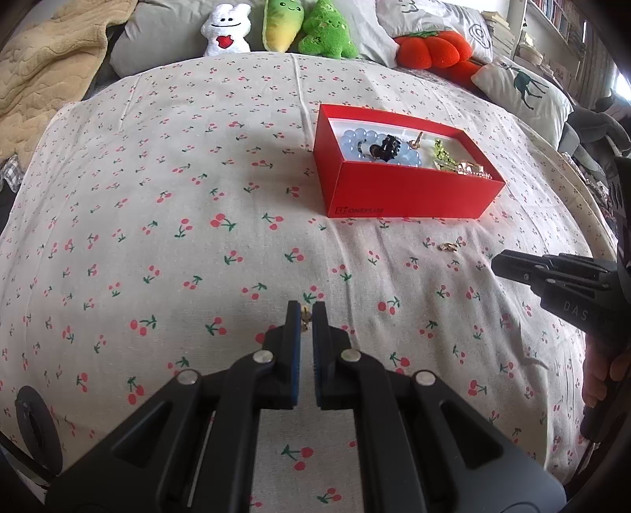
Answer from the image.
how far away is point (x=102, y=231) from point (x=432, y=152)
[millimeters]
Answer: 318 millimeters
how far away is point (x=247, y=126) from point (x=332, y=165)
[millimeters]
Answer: 137 millimeters
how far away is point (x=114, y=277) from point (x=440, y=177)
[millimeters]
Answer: 254 millimeters
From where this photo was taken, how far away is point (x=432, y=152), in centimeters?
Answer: 21.1 centimeters
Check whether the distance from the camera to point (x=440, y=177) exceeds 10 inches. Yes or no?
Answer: no
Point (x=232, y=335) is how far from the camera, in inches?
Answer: 4.9 inches
